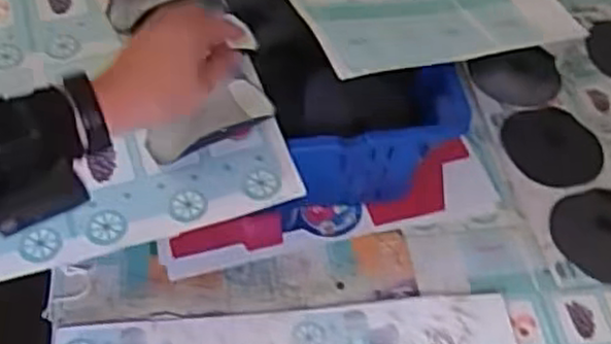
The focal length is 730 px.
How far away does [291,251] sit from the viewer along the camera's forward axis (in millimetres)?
944

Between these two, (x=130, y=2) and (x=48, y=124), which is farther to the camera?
(x=130, y=2)

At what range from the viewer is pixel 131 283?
89.9cm

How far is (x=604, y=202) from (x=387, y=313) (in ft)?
1.200

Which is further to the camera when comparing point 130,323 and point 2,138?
point 130,323

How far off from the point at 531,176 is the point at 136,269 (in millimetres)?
558

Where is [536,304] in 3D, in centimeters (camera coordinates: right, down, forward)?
(29.1, 16.7, 91.7)

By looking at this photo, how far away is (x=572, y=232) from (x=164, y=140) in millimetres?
557

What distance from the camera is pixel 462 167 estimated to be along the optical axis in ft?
3.433

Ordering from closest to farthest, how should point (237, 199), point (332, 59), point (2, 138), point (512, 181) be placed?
point (2, 138), point (237, 199), point (332, 59), point (512, 181)

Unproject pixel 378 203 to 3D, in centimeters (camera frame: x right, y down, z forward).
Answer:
(9.9, 4.3, 99.1)

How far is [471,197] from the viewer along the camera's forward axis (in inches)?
39.77

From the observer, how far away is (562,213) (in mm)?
1003

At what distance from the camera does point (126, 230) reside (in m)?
0.745

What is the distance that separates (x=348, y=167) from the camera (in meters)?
0.886

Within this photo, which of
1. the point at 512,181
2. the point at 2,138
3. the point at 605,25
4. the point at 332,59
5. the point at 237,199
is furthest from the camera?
the point at 605,25

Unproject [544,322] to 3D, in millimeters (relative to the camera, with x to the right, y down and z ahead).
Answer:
(297, 188, 903)

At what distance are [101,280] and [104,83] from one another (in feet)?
1.265

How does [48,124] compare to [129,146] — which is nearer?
[48,124]

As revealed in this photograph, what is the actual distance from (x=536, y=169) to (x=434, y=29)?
26.7 centimetres

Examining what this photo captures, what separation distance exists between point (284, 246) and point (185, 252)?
127mm

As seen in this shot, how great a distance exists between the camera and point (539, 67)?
1.170 metres

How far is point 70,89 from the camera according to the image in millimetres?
552
